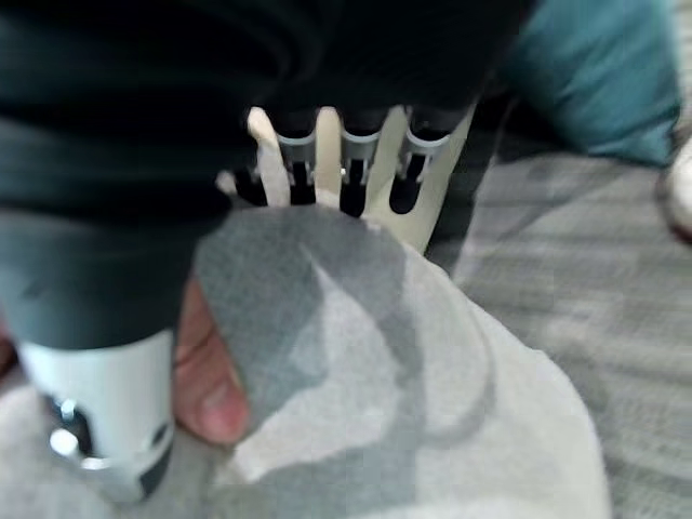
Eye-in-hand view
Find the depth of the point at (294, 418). That's 119 millimeters.
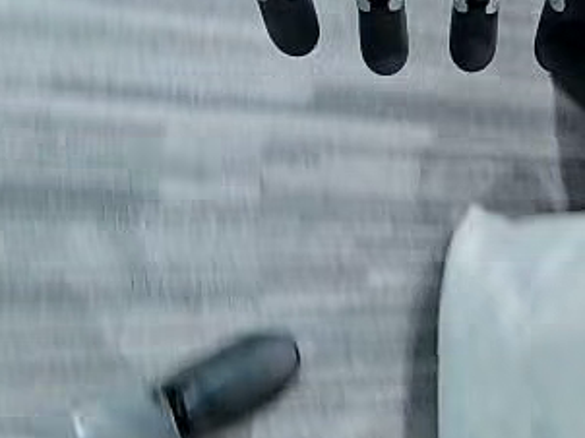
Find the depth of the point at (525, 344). That's 515 millimeters.
